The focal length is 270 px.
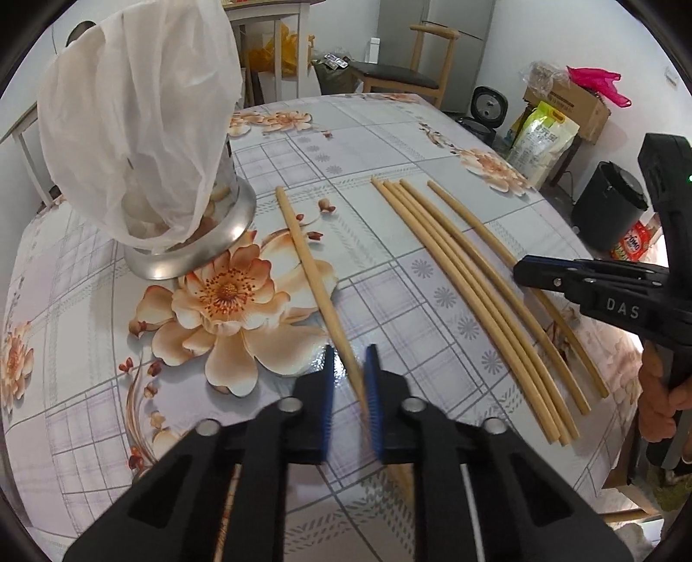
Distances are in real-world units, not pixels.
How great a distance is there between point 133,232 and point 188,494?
0.131 m

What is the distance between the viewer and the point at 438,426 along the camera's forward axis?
67mm

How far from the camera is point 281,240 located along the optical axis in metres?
0.171

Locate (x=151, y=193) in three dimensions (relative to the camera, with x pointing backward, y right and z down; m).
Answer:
(-0.097, -0.095, -0.048)

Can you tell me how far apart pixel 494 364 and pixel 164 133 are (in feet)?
0.672

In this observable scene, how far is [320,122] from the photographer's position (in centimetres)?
28.4

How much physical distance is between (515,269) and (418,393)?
114mm

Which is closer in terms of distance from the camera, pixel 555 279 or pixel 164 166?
pixel 164 166

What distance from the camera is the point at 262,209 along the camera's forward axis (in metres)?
0.188

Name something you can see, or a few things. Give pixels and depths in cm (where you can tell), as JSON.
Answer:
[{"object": "wooden chair", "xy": [402, 78], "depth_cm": 79.1}, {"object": "floral tablecloth table", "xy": [389, 142], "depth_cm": 26.4}, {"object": "black bin", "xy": [605, 207]}, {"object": "steel utensil holder", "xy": [190, 255], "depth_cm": 15.1}, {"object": "rice bag", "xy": [540, 138], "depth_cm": 91.7}]

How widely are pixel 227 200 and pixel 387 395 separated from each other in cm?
15.6

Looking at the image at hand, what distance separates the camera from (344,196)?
201mm

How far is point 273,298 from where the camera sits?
0.482 feet

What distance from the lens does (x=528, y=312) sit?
0.146 meters

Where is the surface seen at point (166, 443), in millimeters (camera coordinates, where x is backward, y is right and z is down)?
(-95, -92, 78)

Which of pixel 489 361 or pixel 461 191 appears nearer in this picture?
pixel 489 361

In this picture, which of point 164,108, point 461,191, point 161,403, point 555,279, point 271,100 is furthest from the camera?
point 271,100

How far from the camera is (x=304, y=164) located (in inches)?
8.90
